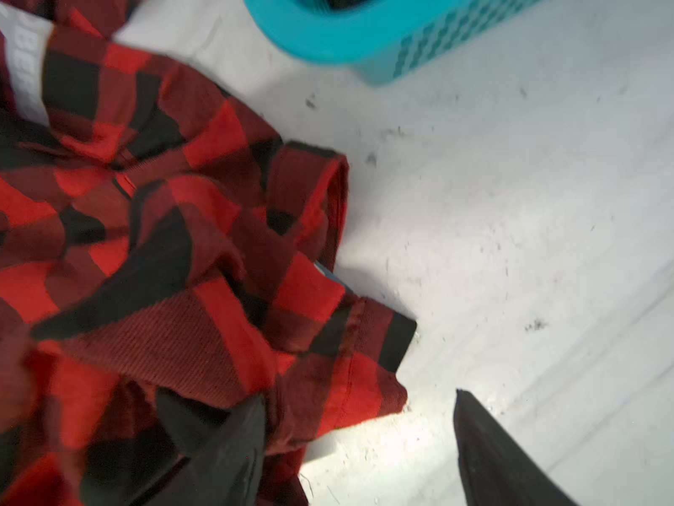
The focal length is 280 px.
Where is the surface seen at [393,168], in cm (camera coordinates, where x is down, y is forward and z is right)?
(-5.4, 18.9, 3.9)

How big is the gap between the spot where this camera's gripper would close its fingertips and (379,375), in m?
0.075

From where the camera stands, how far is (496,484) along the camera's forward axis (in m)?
0.066

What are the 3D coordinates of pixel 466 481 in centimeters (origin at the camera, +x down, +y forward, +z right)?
(6.5, 8.4, 3.9)

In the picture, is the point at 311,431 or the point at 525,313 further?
the point at 525,313

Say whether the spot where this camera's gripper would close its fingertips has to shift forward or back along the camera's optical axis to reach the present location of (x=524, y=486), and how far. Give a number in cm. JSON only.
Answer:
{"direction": "back", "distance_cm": 3.9}

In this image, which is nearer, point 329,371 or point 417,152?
point 329,371

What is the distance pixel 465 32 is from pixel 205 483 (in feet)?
0.723

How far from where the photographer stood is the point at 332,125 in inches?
7.75

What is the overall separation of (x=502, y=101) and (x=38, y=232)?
0.350 m

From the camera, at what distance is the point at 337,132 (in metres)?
0.196

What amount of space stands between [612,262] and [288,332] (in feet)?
0.651

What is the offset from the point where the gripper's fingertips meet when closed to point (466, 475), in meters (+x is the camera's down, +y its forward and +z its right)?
(0.014, -0.011, 0.033)

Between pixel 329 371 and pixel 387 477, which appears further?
pixel 387 477

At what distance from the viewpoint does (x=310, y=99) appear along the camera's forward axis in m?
0.200

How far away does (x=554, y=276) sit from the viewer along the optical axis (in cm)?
17.1

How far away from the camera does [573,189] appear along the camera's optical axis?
0.167m

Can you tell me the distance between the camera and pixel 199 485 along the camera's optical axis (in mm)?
64

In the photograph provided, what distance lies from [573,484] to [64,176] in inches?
15.25

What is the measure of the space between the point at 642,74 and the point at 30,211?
0.430 metres

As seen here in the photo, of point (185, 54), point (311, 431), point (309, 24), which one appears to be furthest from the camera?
point (185, 54)

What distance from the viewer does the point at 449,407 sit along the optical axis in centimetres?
18.6

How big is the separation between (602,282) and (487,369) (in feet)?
0.286

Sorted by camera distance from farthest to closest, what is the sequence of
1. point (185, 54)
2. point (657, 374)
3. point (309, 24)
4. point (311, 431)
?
point (185, 54) → point (657, 374) → point (311, 431) → point (309, 24)

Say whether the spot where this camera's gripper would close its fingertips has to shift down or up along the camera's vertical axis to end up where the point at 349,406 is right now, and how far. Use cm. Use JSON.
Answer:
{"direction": "down", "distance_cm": 2.7}

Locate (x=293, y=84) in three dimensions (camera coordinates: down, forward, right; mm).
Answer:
(-113, 203, -30)

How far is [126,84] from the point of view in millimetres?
219
